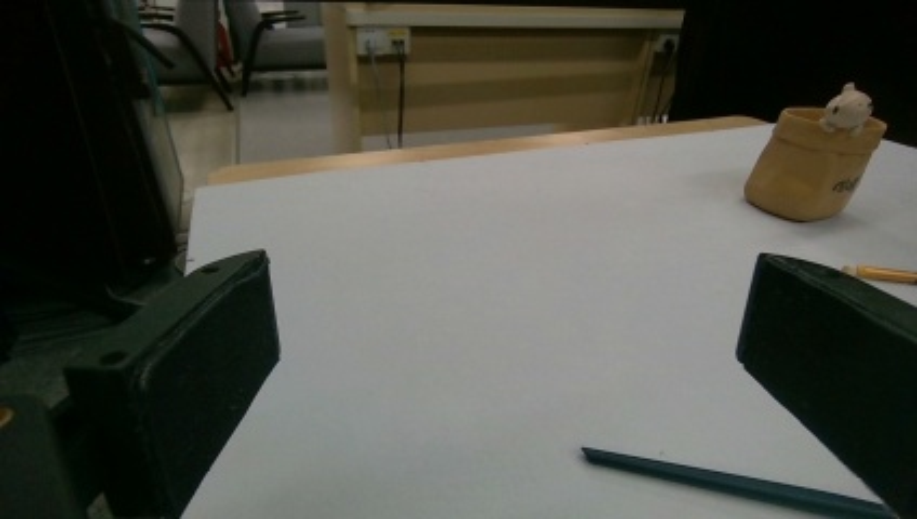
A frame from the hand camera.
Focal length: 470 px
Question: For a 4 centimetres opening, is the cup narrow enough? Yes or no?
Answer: no

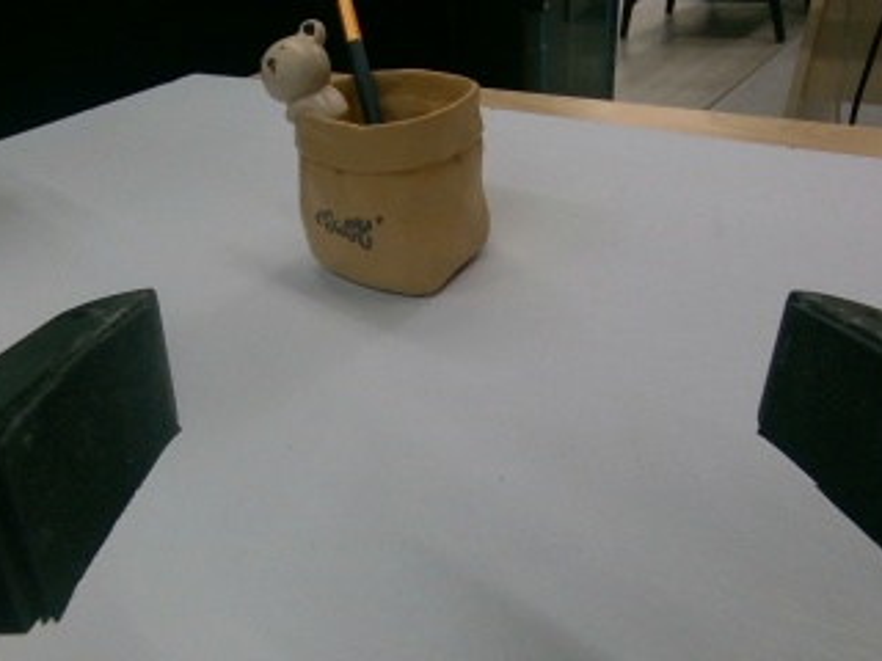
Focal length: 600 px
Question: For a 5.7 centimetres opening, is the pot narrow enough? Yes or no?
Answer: no

